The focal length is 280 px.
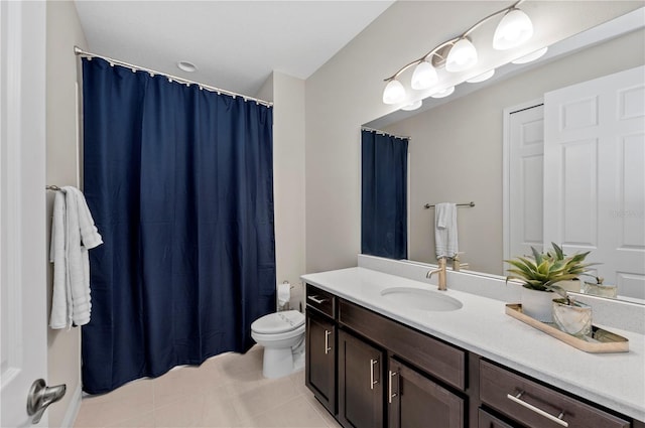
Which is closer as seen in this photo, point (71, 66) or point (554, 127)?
point (554, 127)

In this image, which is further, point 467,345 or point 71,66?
point 71,66

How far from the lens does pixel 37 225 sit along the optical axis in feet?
1.96

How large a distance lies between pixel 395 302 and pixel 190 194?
1816 mm

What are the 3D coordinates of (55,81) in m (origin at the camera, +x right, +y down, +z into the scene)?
(-1.36, -0.68, 1.42)

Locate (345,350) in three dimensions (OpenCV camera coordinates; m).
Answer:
(0.12, 0.73, 1.47)

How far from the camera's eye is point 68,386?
156cm

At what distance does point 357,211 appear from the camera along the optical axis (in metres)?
2.17

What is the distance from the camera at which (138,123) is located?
6.95 ft

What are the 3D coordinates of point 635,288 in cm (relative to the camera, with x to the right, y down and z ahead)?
(110, 26, 98)

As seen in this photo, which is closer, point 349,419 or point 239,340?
point 349,419

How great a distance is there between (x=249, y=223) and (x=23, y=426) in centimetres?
201

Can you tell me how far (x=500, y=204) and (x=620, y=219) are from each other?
41 cm

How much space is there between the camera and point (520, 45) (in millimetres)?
1227

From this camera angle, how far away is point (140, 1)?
174 cm

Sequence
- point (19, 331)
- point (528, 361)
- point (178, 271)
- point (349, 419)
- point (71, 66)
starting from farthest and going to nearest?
point (178, 271)
point (71, 66)
point (349, 419)
point (528, 361)
point (19, 331)

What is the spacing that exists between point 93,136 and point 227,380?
78.9 inches

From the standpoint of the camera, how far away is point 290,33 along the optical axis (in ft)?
6.84

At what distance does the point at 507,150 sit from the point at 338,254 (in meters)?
1.41

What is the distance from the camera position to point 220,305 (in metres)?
2.36

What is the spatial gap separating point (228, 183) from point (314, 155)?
83 centimetres

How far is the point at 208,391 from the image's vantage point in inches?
76.9

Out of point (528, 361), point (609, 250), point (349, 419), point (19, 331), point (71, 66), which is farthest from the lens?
point (71, 66)
